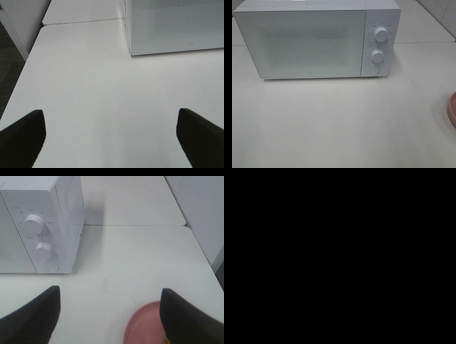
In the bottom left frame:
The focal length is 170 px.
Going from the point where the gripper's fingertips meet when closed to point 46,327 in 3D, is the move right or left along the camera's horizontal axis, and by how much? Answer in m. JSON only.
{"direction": "left", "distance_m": 0.036}

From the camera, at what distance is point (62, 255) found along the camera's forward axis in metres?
0.420

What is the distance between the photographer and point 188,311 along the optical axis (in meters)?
0.090

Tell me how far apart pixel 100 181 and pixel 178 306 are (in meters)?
0.905

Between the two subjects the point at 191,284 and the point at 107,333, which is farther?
the point at 191,284

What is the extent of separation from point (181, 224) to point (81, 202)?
370 mm

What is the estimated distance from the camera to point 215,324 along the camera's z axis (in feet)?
0.257

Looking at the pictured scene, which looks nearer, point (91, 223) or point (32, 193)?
point (32, 193)

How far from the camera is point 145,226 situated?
2.119 ft

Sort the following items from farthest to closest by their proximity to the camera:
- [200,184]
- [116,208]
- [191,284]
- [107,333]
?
[116,208], [200,184], [191,284], [107,333]

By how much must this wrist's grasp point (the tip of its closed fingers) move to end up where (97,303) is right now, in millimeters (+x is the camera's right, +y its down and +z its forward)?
(-37, 89, 304)

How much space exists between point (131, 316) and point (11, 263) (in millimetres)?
321

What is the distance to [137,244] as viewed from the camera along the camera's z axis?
1.892ft

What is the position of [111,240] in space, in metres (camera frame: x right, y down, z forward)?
(-0.001, -0.046, 0.592)

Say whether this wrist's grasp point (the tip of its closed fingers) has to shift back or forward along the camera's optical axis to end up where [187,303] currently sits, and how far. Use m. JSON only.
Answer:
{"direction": "back", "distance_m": 0.024}

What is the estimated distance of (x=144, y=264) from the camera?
514 millimetres

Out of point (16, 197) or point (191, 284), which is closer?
point (16, 197)

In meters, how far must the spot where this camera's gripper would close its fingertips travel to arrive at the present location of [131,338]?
0.289

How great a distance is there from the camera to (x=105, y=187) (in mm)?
854

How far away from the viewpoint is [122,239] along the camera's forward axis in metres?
0.593

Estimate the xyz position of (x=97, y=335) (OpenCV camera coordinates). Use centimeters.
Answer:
(-3.0, 17.2, 37.3)

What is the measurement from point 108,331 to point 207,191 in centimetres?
48.4

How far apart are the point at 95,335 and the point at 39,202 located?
289 millimetres

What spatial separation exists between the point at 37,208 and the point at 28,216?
0.085 ft

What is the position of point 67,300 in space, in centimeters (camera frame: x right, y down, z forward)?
(-10.9, 11.5, 43.0)

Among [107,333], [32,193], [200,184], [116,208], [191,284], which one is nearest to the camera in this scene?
[32,193]

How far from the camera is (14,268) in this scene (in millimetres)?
456
